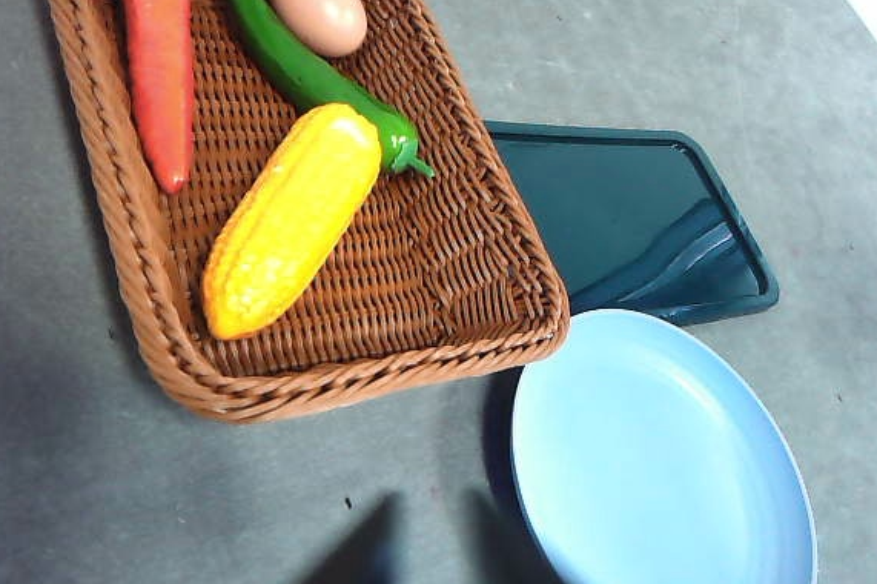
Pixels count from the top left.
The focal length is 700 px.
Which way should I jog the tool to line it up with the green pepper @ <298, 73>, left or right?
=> My answer: left.
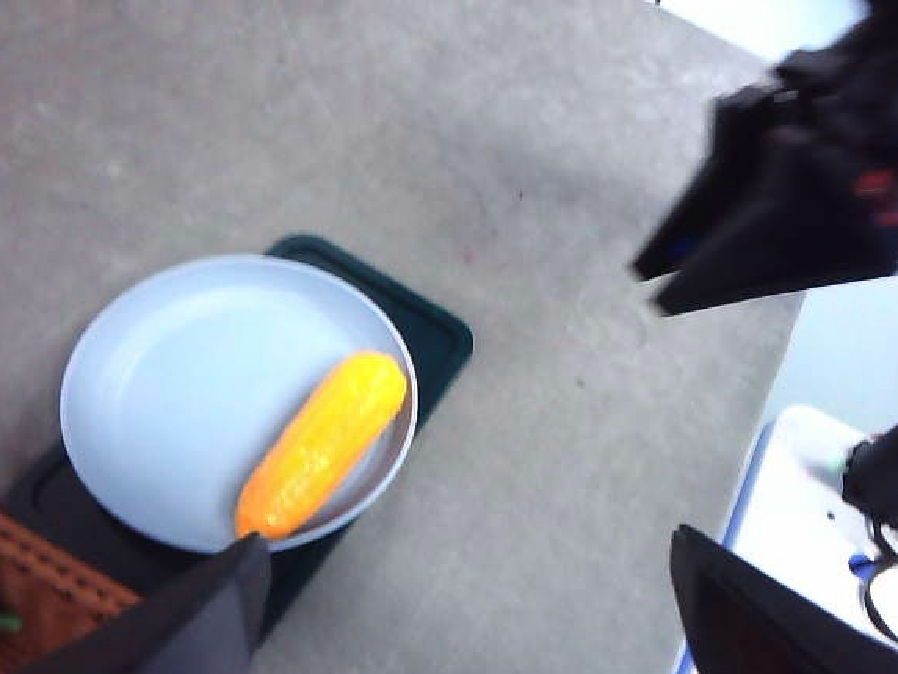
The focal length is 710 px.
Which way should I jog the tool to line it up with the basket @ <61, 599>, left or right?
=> My answer: left.
